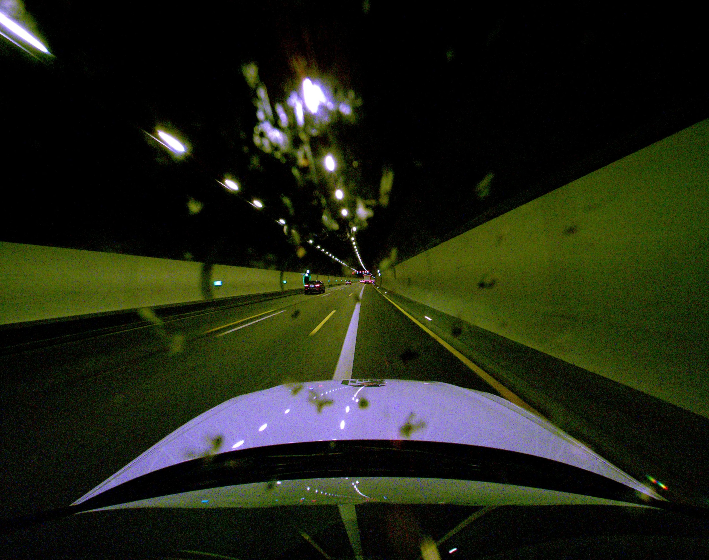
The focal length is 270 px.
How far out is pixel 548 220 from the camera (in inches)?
203

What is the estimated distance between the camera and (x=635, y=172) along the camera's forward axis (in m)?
3.44

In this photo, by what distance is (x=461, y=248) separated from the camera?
31.8 ft

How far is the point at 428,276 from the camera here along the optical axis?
15191 millimetres

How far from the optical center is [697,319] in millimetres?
2899

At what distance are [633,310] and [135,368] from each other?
27.3 ft

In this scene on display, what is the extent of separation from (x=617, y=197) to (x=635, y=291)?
1.32 m

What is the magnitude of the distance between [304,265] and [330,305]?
3684 cm

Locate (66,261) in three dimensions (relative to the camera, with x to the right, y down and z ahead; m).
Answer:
(-12.80, -0.72, 11.59)

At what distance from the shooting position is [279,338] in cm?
750

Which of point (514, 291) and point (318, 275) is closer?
point (514, 291)

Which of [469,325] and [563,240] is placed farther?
[469,325]

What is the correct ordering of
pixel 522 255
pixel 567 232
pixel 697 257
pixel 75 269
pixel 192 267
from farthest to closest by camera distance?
pixel 192 267 > pixel 75 269 > pixel 522 255 > pixel 567 232 > pixel 697 257

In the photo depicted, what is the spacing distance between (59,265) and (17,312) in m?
2.30

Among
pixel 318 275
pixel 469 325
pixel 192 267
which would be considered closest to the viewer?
pixel 469 325

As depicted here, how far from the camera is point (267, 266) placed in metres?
34.6

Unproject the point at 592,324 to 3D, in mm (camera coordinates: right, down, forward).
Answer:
(3648, 707, 4160)

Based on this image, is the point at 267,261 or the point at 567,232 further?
the point at 267,261

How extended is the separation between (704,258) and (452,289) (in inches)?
318

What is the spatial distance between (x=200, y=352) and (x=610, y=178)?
27.1ft

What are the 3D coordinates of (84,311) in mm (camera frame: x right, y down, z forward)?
(-12721, 1493, 12255)

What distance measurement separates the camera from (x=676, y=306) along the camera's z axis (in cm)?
312

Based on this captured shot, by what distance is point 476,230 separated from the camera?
817 cm
